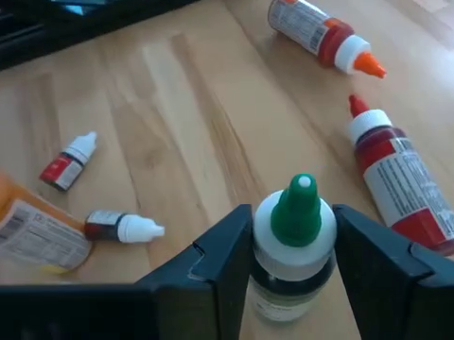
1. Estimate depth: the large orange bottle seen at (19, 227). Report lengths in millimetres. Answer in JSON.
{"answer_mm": 146}
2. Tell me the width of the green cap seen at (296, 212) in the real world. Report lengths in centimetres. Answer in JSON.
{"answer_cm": 1.4}
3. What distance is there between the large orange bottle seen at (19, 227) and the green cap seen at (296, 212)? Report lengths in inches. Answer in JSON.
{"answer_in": 5.6}
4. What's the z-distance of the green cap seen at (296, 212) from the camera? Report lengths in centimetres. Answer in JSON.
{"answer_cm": 8.6}
